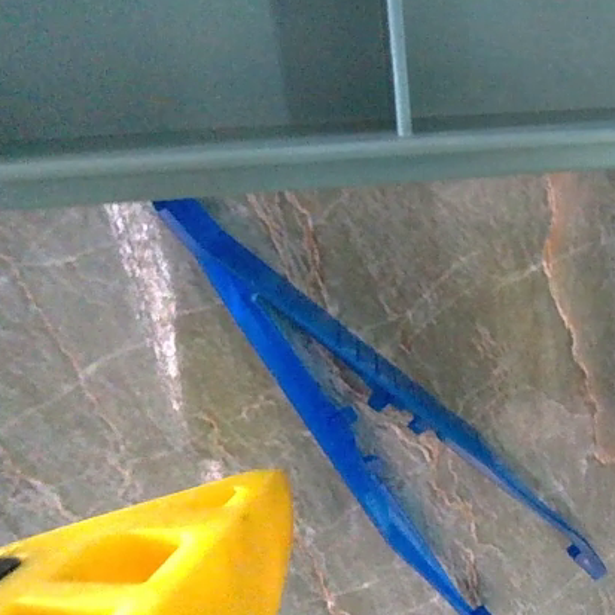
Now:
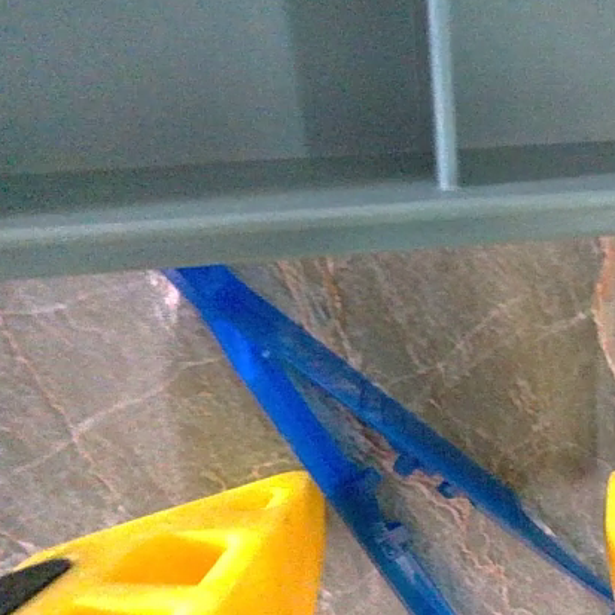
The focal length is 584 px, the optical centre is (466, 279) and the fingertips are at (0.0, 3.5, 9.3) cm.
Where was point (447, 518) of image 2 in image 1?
[419, 458]
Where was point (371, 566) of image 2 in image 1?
[351, 503]
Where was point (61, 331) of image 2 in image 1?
[71, 281]
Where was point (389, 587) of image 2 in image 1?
[369, 524]
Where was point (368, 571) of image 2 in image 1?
[348, 507]
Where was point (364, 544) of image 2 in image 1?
[344, 479]
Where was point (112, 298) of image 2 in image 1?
[116, 251]
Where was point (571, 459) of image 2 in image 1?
[528, 401]
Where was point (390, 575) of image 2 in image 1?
[371, 515]
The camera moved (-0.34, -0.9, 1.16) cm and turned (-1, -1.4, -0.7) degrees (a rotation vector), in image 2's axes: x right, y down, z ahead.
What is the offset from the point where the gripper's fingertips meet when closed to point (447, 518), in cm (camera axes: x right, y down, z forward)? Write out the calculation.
In image 1: (419, 458)
Lens distortion: small
Without the rotation = (419, 458) rotated by (1, 1.4, 0.7) degrees = (431, 446)
Disparity in y = 446 - 518 = -72 px
Pixels from centre = 446 - 279 = 167 px
Depth = (focal length × move down - pixels from centre × move ahead) / disparity = (584 × (-0.9) - 167 × 1.16) / (-72) = (-525.6 - 193.72) / (-72) = -719.32 / (-72) = 10.0 cm
Right of the camera = (x - centre x) × depth / focal length = (447 - 466) × 10.0 / 584 = -0.3 cm
Down from the camera = (y - centre y) × depth / focal length = (518 - 279) × 10.0 / 584 = 4.1 cm
From the fingertips = (right, down, depth) - fingertips = (-0.3, 4.1, 10.0) - (0.0, 3.5, 9.3) = (-0.3, 0.6, 0.7) cm
If I closed now, would that point be between the fingertips? yes
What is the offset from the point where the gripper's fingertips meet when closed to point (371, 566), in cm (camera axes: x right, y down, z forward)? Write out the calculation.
In image 1: (351, 503)
Lens distortion: small
Without the rotation = (351, 503) rotated by (1, 1.4, 0.7) degrees = (364, 489)
Disparity in y = 489 - 566 = -77 px
Pixels from centre = 489 - 279 = 210 px
Depth = (focal length × move down - pixels from centre × move ahead) / disparity = (584 × (-0.9) - 210 × 1.16) / (-77) = (-525.6 - 243.6) / (-77) = -769.2 / (-77) = 10.0 cm
Right of the camera = (x - centre x) × depth / focal length = (371 - 466) × 10.0 / 584 = -1.6 cm
Down from the camera = (y - centre y) × depth / focal length = (566 - 279) × 10.0 / 584 = 4.9 cm
From the fingertips = (right, down, depth) - fingertips = (-1.6, 4.9, 10.0) - (0.0, 3.5, 9.3) = (-1.6, 1.4, 0.7) cm
If I closed now, would that point be between the fingertips? maybe
